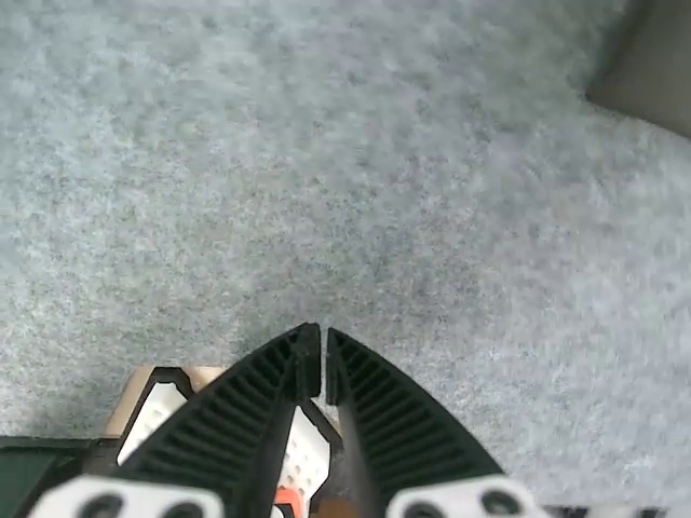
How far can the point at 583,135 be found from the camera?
0.619 feet

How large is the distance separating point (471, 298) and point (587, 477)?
138 millimetres

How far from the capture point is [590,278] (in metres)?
0.216

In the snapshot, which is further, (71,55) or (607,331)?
(607,331)

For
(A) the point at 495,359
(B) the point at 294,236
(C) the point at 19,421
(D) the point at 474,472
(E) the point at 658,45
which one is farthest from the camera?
(C) the point at 19,421

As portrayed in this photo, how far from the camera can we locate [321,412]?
258 mm

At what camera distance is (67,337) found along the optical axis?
23.9cm

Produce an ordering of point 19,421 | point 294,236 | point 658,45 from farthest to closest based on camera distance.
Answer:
point 19,421 → point 294,236 → point 658,45

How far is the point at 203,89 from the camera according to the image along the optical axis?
0.609ft

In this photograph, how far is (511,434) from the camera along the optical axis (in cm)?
25.9

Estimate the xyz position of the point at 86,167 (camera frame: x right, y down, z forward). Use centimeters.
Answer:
(-11.1, -3.8, 20.1)

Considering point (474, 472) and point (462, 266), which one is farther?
point (462, 266)

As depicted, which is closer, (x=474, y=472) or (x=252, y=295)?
(x=474, y=472)

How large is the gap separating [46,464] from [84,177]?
170 mm

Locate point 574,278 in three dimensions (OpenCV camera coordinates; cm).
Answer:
(9.7, 0.9, 21.7)

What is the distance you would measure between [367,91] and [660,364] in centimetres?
19.0

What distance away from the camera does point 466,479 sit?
81 mm

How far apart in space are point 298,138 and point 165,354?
0.421 ft

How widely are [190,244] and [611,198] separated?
0.587 feet

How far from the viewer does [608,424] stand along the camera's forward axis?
10.02 inches

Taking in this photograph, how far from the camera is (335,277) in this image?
220mm

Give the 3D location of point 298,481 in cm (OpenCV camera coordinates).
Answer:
(-3.0, 11.7, 25.7)

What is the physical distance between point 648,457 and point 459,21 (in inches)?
9.61
